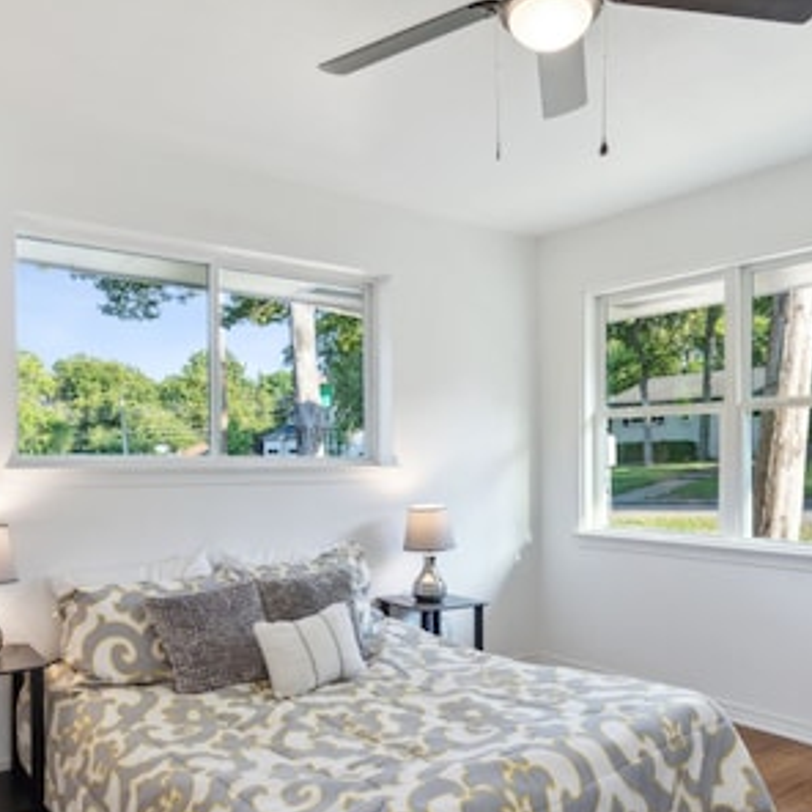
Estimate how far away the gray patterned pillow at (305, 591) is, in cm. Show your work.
Opposite edges: (260, 602), (353, 587)
Real span: about 36.6 cm
Span in pixels = sqrt((353 - 260)^2 + (602 - 587)^2) = 94 px
Focal length: about 830 px
Distance = focal length * real span / span in pixels = 830 * 36.6 / 94 = 323.2 cm
